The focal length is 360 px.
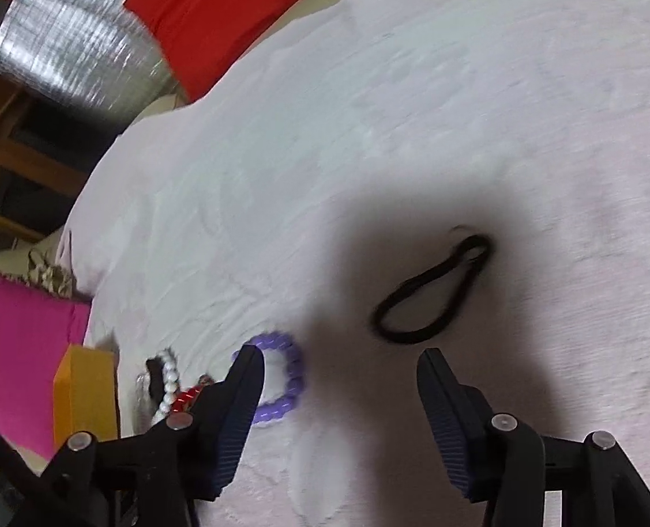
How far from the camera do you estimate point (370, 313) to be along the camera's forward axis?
0.173 metres

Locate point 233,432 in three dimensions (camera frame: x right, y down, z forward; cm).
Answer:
(-2.4, 4.4, 8.4)

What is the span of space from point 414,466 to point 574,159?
6.05 inches

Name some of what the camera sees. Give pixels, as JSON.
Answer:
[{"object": "thin black elastic hair tie", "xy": [431, 295]}]

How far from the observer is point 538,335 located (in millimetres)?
120

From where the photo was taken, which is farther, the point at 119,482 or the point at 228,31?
the point at 228,31

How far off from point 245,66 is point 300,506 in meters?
0.485

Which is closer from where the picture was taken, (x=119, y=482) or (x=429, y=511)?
(x=119, y=482)

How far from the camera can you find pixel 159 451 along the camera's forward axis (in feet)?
0.217

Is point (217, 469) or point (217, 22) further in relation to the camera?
point (217, 22)

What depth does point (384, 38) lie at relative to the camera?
0.234m

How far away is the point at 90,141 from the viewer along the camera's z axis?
89.0cm

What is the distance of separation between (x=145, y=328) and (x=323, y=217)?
0.253 m

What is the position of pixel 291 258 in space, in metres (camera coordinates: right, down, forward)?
(-0.021, -0.003, 0.219)

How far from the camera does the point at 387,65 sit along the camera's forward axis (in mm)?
221

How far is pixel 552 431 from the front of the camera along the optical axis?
0.335ft

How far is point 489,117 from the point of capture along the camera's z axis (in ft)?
0.525

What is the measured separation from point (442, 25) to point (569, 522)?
0.900ft
